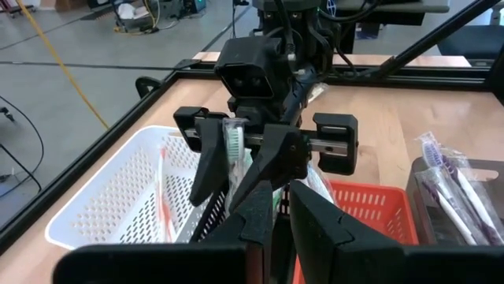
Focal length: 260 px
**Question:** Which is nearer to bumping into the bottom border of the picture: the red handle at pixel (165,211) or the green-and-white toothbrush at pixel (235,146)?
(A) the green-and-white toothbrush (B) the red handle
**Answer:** B

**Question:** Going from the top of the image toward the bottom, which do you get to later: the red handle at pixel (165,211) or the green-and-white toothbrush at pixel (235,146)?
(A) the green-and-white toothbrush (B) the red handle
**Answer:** B

